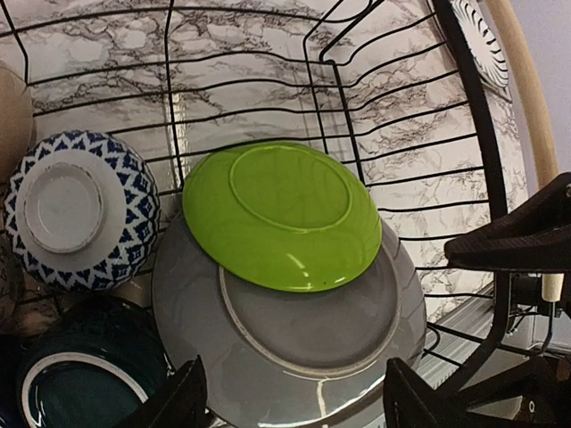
**Relative to the grey plate near (x=290, y=358), where is the blue-patterned bowl near (x=82, y=209) along the camera's left/right, up/down and forward/back axes? [centimetres] A rough figure will do. Use signs: + is right and up and forward.**
[-11, 8, -2]

**Compared with the lime-green plate near (x=286, y=218), is the grey plate near (x=290, y=358) down or up in the picture?**
down

**From the camera's view, compared with the blue-patterned bowl near (x=82, y=209), is the lime-green plate near (x=286, y=218) right or left?**
right

